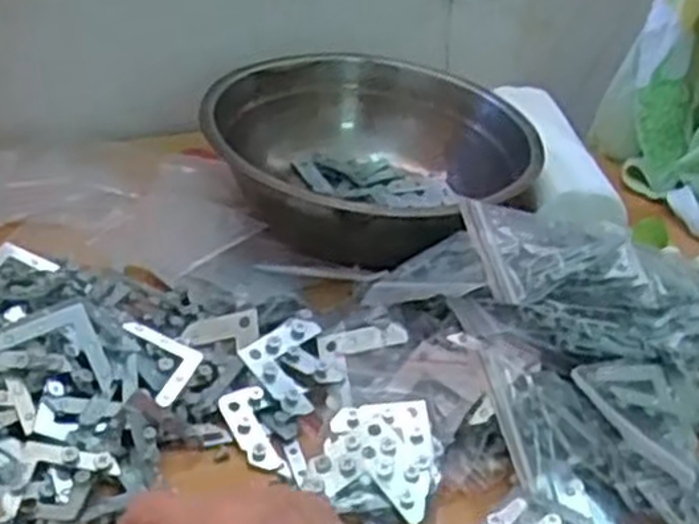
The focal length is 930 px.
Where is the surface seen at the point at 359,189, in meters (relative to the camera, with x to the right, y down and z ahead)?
(0.007, -0.050, 0.651)

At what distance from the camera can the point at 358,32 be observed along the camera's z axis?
28.82 inches

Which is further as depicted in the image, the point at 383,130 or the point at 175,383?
the point at 383,130

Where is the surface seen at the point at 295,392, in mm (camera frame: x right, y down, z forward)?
(-27, 65, 463)

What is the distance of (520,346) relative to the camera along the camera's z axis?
46.6cm

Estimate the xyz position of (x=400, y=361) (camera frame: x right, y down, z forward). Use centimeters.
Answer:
(2.6, 5.1, 47.6)

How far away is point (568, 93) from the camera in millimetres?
833

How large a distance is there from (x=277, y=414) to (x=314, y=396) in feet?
0.071

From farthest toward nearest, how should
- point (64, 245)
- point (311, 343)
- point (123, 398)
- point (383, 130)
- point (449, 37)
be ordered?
point (449, 37), point (383, 130), point (64, 245), point (311, 343), point (123, 398)

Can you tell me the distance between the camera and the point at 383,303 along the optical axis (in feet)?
1.613

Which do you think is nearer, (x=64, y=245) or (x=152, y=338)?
(x=152, y=338)

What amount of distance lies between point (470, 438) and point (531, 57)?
17.95 inches

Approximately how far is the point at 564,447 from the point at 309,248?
0.215m

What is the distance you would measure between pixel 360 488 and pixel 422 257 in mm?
140

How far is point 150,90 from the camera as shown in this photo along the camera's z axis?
680 mm

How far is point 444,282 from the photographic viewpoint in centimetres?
48.0

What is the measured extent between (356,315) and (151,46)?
29.1 cm

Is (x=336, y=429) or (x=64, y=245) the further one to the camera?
(x=64, y=245)

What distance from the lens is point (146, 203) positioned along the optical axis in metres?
0.602

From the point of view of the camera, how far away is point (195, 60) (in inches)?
27.22

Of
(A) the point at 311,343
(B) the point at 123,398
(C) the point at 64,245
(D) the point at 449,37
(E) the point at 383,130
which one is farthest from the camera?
(D) the point at 449,37

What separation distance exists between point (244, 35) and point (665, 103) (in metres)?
0.314

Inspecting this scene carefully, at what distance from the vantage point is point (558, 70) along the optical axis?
82.2cm
